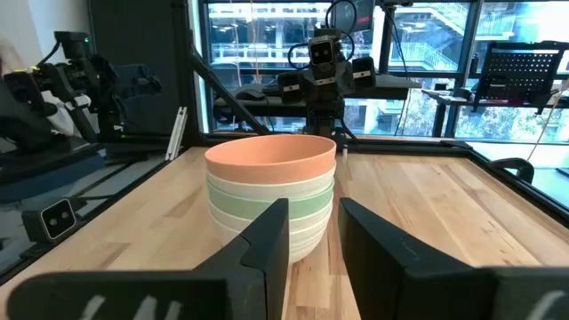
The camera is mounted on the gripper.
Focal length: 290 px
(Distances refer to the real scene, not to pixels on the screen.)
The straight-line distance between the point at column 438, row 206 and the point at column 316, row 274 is 0.29 meters.
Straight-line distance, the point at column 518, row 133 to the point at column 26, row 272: 4.54 meters.
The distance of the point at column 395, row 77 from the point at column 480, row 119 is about 2.96 meters.
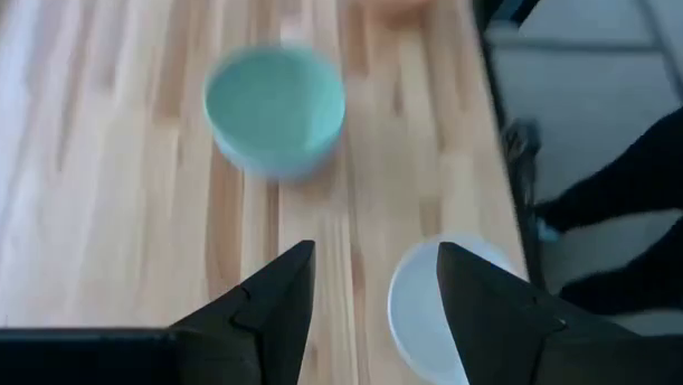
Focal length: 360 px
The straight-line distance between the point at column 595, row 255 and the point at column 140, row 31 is 1.50 meters.
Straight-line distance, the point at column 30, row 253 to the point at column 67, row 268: 0.04 meters.
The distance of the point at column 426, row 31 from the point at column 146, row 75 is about 0.43 meters.
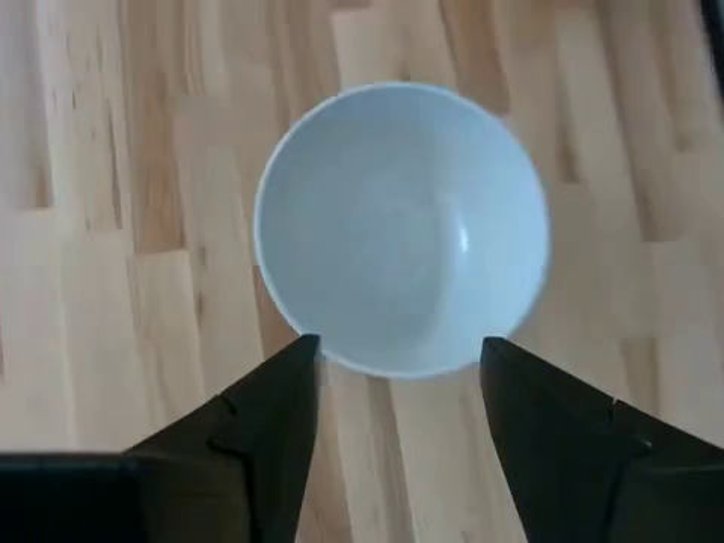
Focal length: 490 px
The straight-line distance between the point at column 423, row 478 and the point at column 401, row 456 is 0.02 meters.
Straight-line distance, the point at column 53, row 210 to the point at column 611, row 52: 0.46 meters.
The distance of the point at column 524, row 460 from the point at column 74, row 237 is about 0.36 meters.
